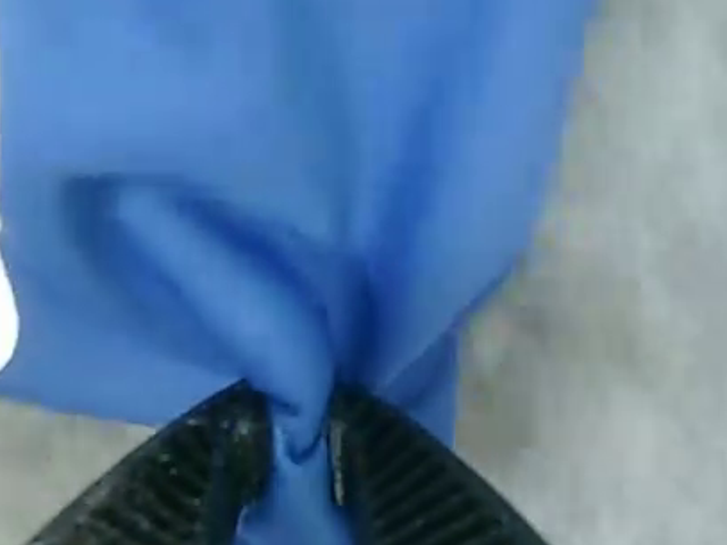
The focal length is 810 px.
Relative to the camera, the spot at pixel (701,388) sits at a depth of 0.157 metres.
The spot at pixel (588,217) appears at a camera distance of 0.142 metres.
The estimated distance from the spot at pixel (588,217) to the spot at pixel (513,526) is 0.063 metres.
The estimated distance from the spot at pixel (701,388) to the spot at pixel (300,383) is 0.080 metres.
